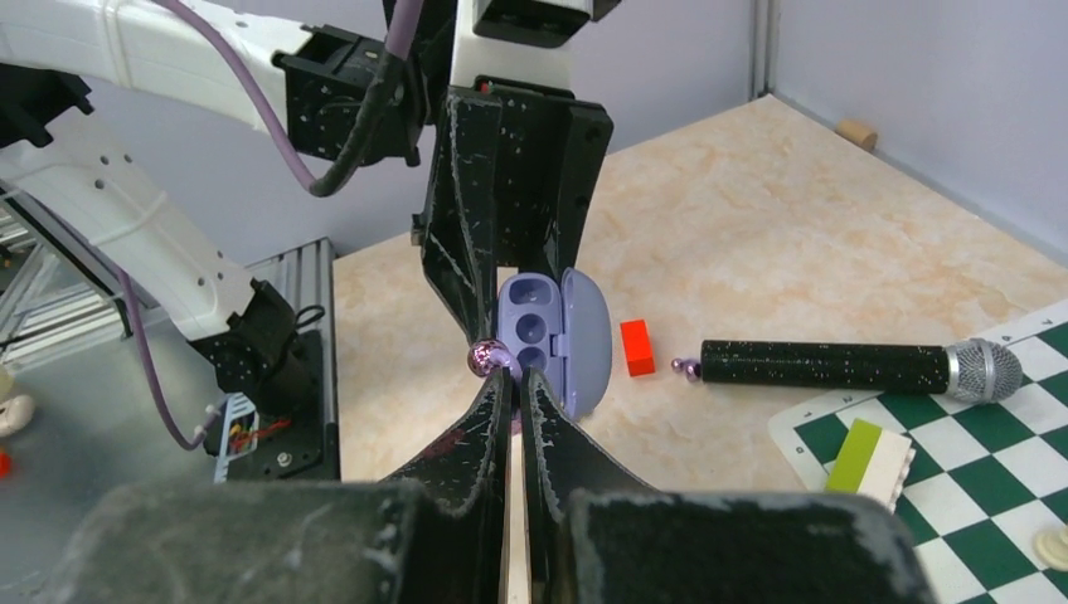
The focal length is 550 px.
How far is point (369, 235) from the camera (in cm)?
85.3
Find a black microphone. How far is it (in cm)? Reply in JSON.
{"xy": [969, 370], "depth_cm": 40.5}
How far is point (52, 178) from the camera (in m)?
0.379
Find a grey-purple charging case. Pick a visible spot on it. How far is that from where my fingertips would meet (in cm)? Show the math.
Where the fingertips would meet: pixel (519, 381), depth ≈ 14.9 cm
Grey-purple charging case: pixel (554, 326), depth ≈ 22.8 cm
Forward = object depth − fingertip depth = 22.8 − 14.9 = 7.9 cm
Right of the fingertips ≈ 1.2 cm
Down from the fingertips ≈ -1.2 cm
Total distance = √(forward² + right² + down²) = √(7.9² + 1.2² + (-1.2)²) = 8.1 cm
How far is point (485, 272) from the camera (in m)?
0.244
